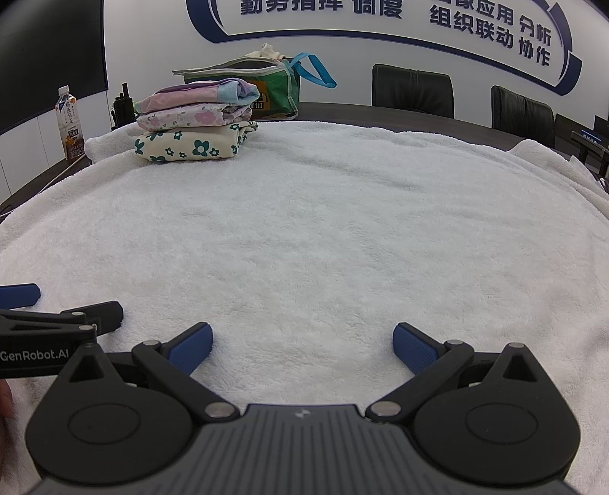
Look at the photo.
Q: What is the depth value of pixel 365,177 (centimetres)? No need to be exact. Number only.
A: 30
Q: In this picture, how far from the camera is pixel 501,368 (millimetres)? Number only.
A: 64
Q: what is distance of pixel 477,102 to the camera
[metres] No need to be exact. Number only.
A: 1.98
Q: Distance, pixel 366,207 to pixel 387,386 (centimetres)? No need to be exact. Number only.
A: 17
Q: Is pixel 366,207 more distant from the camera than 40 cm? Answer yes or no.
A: no
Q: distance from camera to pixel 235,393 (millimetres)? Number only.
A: 114
